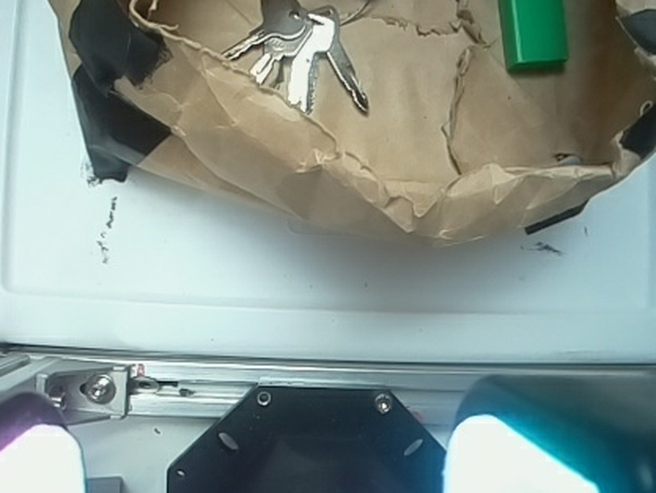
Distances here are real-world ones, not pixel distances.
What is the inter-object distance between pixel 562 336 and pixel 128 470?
0.248 meters

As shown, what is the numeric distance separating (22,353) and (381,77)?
9.86 inches

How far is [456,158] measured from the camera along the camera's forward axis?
29.3 cm

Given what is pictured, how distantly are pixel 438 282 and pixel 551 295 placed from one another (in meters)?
0.064

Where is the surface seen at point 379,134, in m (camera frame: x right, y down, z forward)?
(0.029, -0.061, 0.290)

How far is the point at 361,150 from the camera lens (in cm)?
28.8

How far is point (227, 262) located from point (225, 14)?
13.5 centimetres

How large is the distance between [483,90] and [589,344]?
151 millimetres

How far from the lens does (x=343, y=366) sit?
284 mm

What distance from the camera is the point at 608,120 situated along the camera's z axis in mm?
271

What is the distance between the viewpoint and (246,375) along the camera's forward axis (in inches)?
10.82

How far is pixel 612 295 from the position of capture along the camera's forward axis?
1.004ft

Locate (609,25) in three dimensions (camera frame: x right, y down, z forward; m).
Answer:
(0.149, -0.116, 0.284)

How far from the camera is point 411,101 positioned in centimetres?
29.3

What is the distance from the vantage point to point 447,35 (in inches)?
11.67

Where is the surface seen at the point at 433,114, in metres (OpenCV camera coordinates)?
(0.058, -0.072, 0.295)

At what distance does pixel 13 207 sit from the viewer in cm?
26.2

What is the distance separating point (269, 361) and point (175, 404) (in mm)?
56
